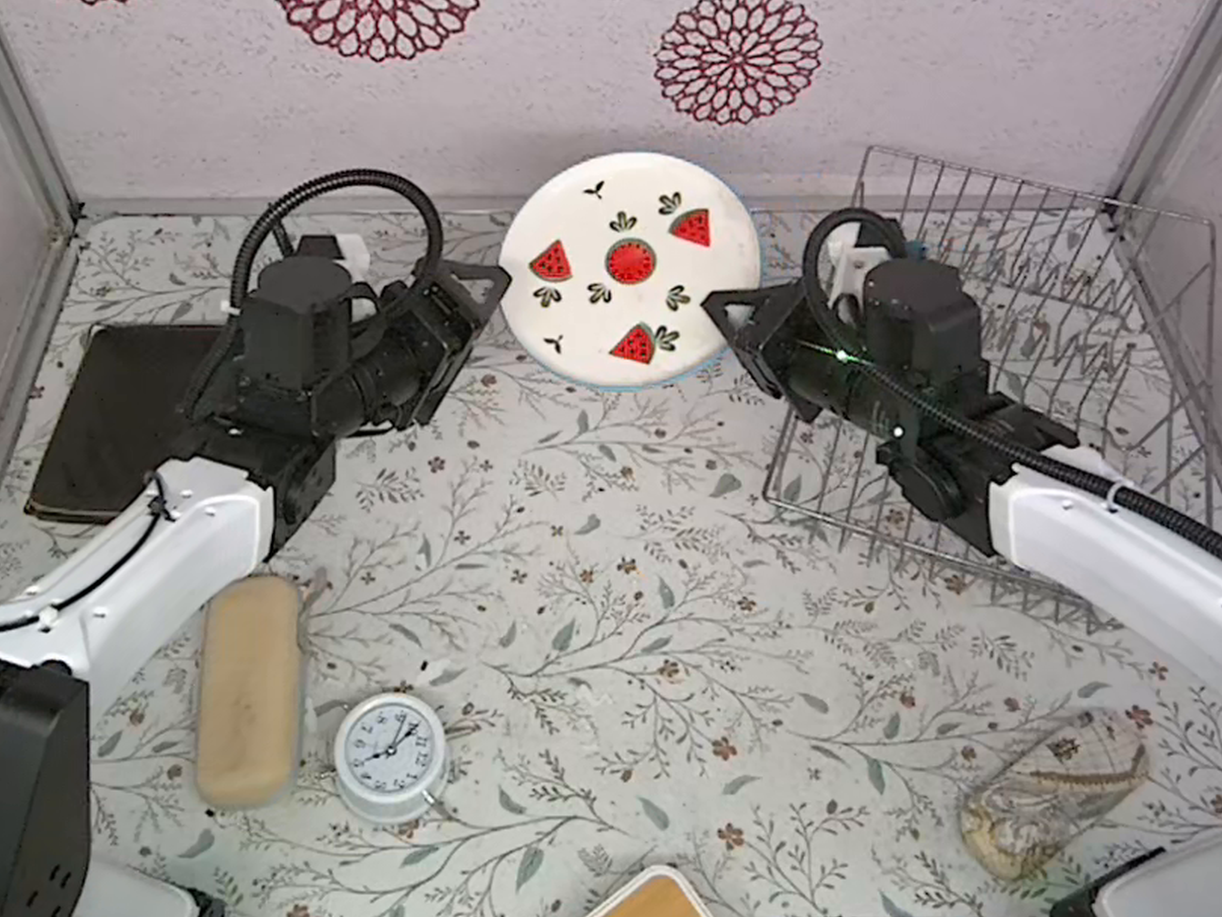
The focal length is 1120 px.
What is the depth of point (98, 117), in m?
1.176
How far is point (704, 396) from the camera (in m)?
1.084
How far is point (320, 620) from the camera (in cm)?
93.6
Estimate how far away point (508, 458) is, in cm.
104.3
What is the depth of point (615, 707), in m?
0.891
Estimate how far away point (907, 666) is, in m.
0.915
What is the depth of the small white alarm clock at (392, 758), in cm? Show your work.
Actual span ≈ 8.7 cm
Endpoints: (333, 758), (452, 758)
Span in the image = 452 - 333 = 119 px
Depth = focal length · actual span / span in the image = 1120 · 8.7 / 119 = 81.9 cm
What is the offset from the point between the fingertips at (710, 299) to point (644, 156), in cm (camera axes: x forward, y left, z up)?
3.5, 4.7, 11.4
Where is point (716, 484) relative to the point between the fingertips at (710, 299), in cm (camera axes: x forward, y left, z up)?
16.9, -3.0, -16.6
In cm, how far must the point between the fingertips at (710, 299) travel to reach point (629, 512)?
24.7
